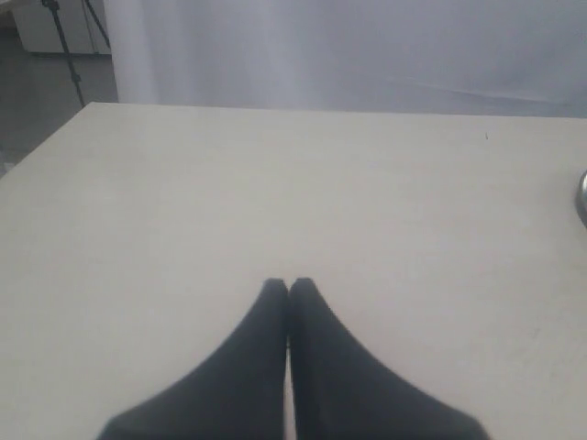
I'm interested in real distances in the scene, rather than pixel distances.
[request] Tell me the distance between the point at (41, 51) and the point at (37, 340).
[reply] around 3.569 meters
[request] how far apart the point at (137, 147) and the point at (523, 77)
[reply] around 0.739 meters
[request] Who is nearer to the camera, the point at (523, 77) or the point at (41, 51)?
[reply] the point at (523, 77)
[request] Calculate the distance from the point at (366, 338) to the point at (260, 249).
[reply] around 0.127 meters
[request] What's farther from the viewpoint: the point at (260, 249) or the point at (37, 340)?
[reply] the point at (260, 249)
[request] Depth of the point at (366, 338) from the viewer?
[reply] around 0.328 meters
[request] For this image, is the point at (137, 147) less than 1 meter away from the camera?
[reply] yes
